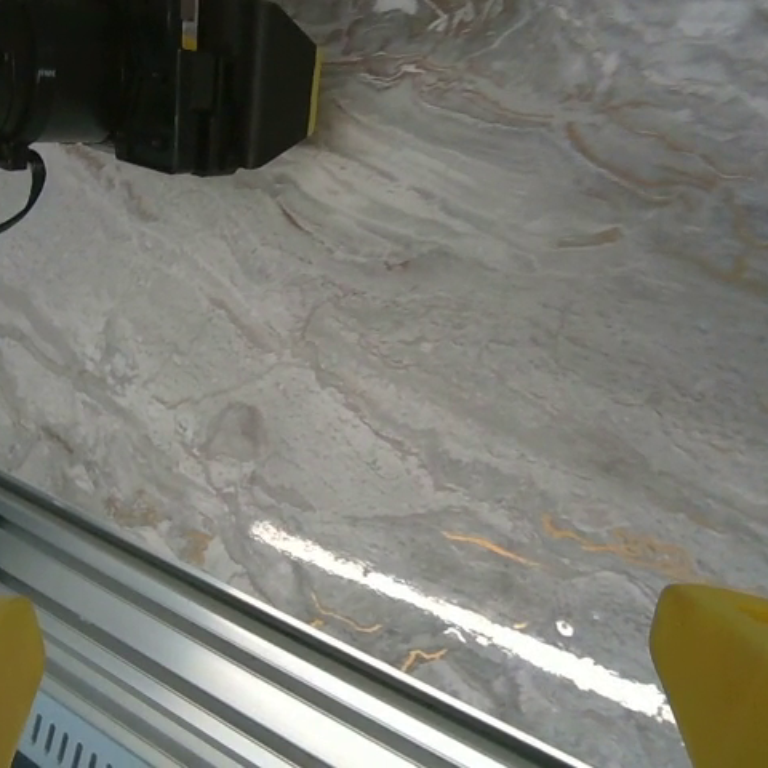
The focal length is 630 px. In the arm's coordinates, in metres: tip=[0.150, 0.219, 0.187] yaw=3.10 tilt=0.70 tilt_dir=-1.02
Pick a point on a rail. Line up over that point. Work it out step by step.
Rail: at (146, 592)
Where the gripper would land: (529, 516)
Offset right in the picture ≈ -0.196 m
Offset up in the picture ≈ -0.044 m
Picture right, in the arm's axes = (cos(yaw), sin(yaw)) = (cos(3.10), sin(3.10)) = (-0.999, 0.042)
Picture up, in the arm's axes = (-sin(yaw), cos(yaw)) = (-0.042, -0.999)
Move = offset right · picture right + offset up · picture up = -0.196 · (-0.999, 0.042) + (-0.044) · (-0.042, -0.999) = (0.198, 0.036) m
Target = tip + move = (0.150, 0.219) + (0.198, 0.036) = (0.348, 0.255) m
Distance to move = √(0.198² + 0.036²) = 0.201 m
Lined up already (within 0.02 m)? 0.201 ≥ 0.02, so no
